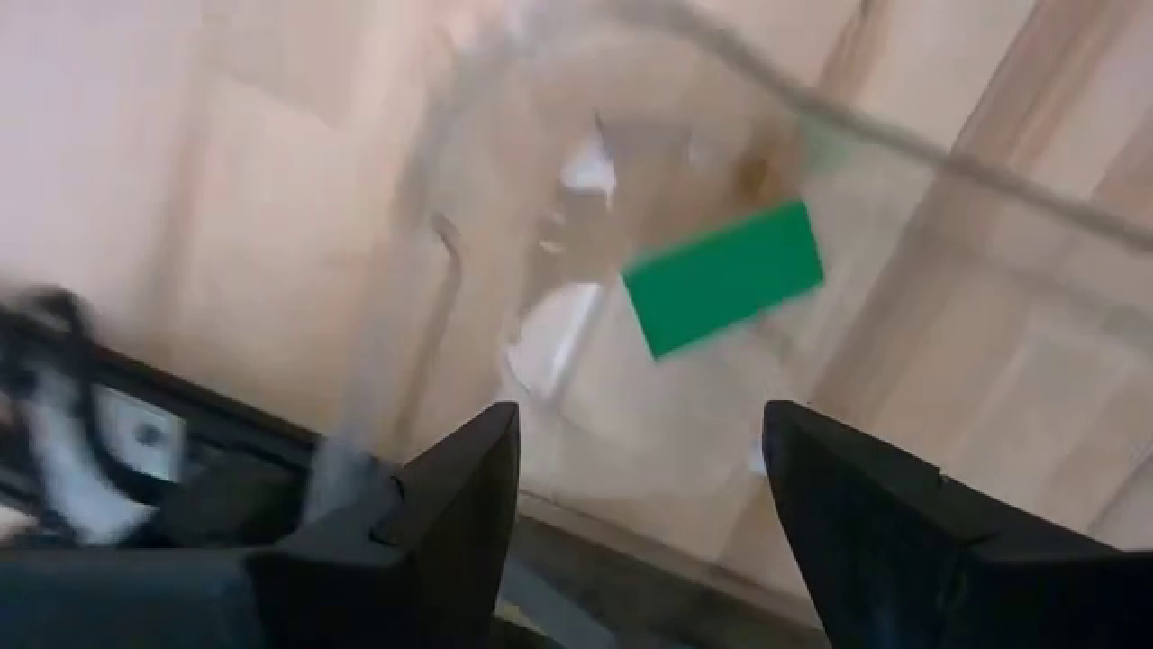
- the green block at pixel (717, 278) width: 31 mm.
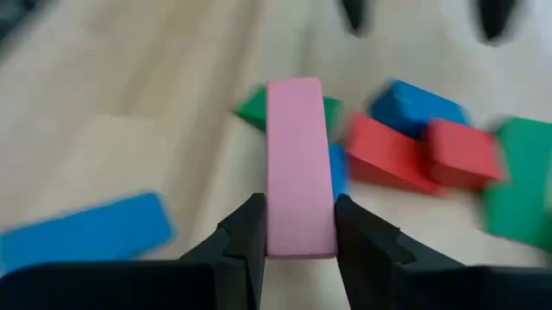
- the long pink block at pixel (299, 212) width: 23 mm.
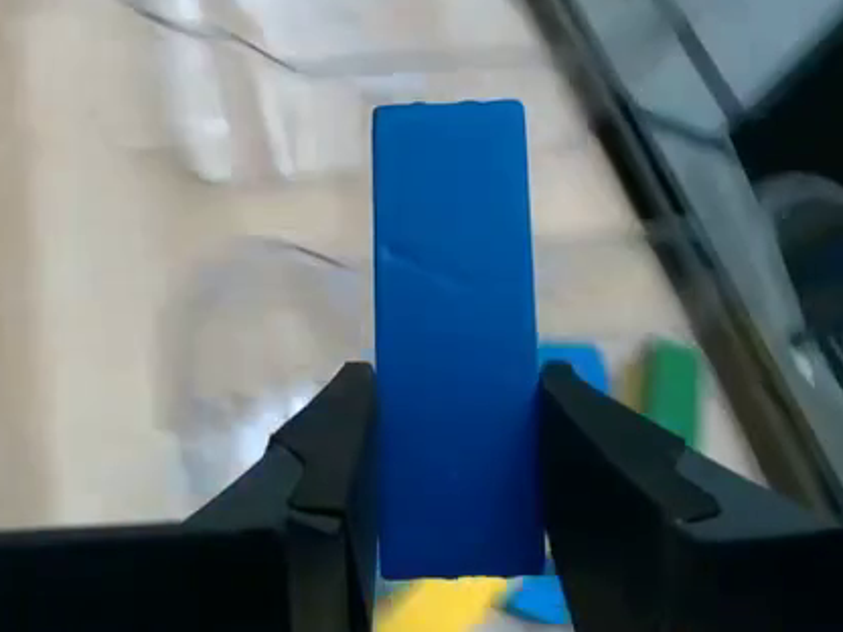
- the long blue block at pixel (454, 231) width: 24 mm.
